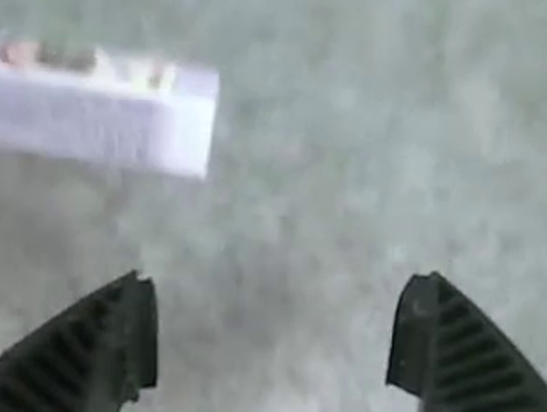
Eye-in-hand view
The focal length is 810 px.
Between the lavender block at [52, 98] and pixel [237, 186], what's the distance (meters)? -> 0.040 meters
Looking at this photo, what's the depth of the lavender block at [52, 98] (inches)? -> 6.0 inches
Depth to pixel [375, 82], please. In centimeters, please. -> 15.0 centimeters
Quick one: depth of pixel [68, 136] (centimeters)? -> 15.6 centimeters
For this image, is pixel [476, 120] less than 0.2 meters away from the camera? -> yes
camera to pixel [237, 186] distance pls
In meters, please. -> 0.162 meters
